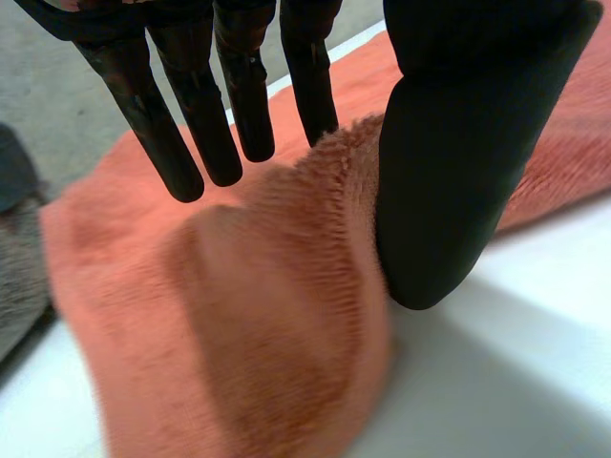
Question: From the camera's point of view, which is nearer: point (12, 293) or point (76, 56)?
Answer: point (12, 293)

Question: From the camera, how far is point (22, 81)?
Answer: 50.8 cm

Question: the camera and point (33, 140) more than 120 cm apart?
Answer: no

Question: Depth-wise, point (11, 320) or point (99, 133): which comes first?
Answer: point (11, 320)

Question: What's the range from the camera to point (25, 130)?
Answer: 52.5 cm

